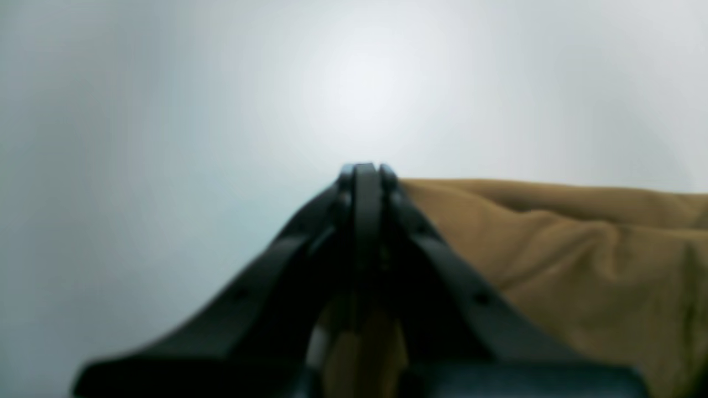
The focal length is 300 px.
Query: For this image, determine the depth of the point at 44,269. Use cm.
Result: 8.7cm
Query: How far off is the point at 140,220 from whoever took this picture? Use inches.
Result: 3.7in
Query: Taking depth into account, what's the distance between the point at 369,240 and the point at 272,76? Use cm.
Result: 6.7cm
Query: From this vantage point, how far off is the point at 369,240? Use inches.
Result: 4.1in
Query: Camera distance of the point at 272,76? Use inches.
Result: 4.2in
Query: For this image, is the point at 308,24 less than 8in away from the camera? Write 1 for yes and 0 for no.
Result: 1
